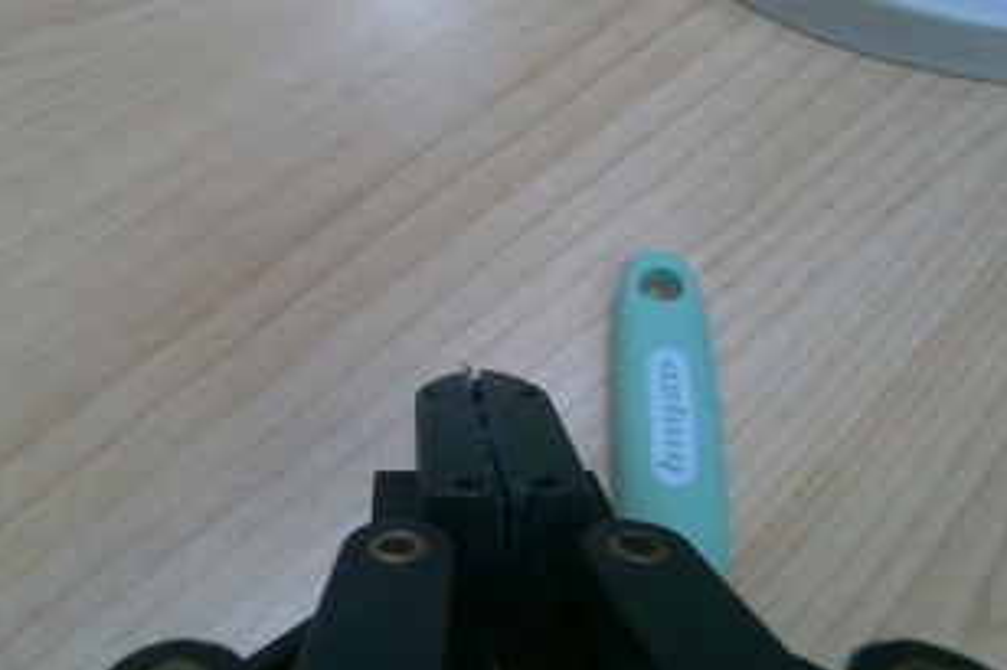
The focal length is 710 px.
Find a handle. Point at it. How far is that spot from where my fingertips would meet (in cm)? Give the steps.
Where the fingertips would meet: at (463, 439), depth ≈ 11.4 cm
Handle: at (671, 426), depth ≈ 12.0 cm
Ahead = object depth - fingertip depth = 12.0 - 11.4 = 0.6 cm
Right of the fingertips ≈ 3.6 cm
Down from the fingertips ≈ -0.2 cm
Total distance = sqrt(ahead^2 + right^2 + down^2) = sqrt(0.6^2 + 3.6^2 + (-0.2)^2) = 3.7 cm
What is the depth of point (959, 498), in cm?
11.8
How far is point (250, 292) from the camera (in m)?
0.148
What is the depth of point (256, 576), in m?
0.124
